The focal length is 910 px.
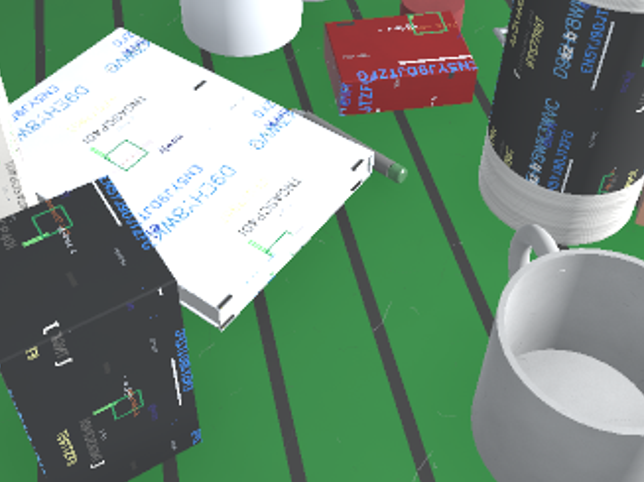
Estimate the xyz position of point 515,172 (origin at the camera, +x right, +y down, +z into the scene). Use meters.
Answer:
(0.102, -0.037, 0.488)

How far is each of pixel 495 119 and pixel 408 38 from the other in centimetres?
11.6

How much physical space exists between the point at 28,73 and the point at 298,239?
235 millimetres

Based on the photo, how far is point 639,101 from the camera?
43.1cm

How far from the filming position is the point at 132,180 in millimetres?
510

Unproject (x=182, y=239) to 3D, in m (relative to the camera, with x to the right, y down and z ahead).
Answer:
(-0.075, -0.001, 0.483)

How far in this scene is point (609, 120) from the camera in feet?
1.439

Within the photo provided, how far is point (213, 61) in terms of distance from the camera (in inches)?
23.86

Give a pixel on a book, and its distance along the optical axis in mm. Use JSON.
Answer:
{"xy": [190, 164], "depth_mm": 518}

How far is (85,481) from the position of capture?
39.4 cm

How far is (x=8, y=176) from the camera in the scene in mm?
407

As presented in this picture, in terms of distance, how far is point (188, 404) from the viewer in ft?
1.308

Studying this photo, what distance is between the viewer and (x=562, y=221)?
0.496 metres
